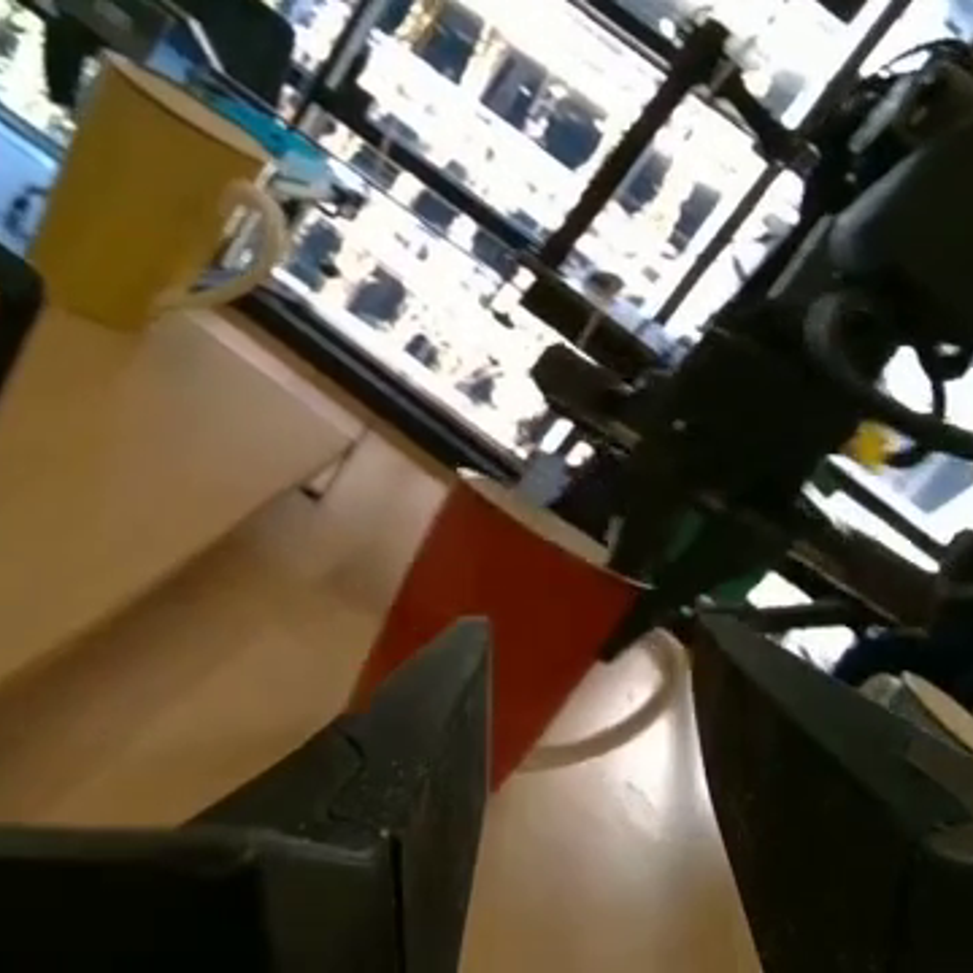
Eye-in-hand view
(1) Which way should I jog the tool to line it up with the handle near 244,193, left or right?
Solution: left
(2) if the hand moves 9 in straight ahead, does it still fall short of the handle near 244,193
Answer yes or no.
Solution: yes
